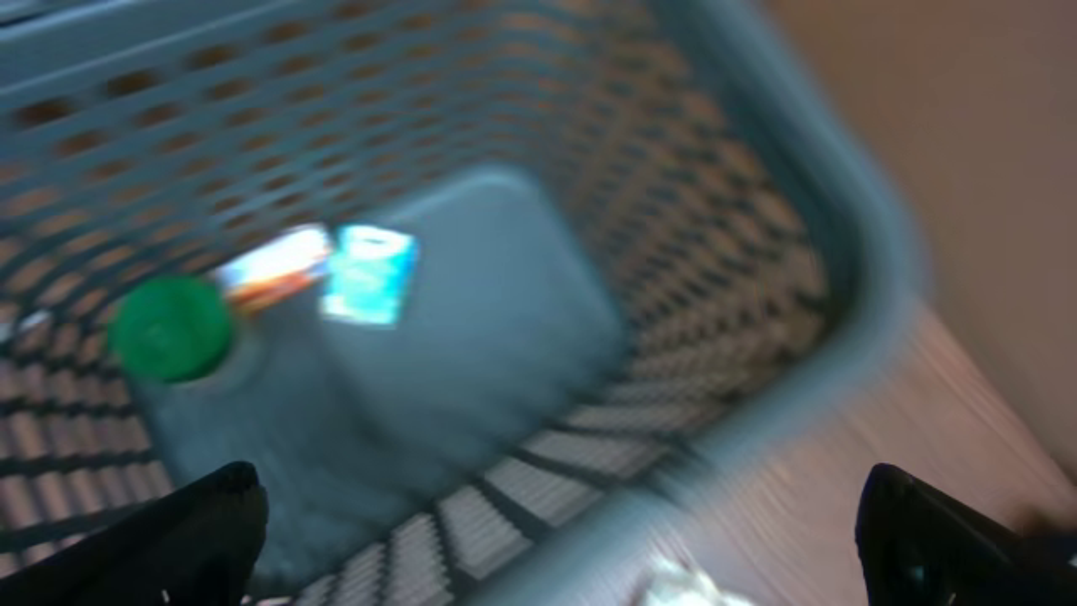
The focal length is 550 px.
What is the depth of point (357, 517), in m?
0.402
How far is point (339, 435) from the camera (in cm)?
41.4
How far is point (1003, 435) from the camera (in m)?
0.558
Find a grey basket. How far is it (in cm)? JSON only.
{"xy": [222, 120], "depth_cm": 29.1}
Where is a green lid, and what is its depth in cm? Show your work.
Position in the image: (170, 330)
Edges: (170, 278), (170, 381)
Size in pixels = 381 − 278 = 103 px
Physical size ≈ 6.5 cm
Depth = focal length × physical size ÷ size in pixels = 550 × 6.5 ÷ 103 = 34.7 cm
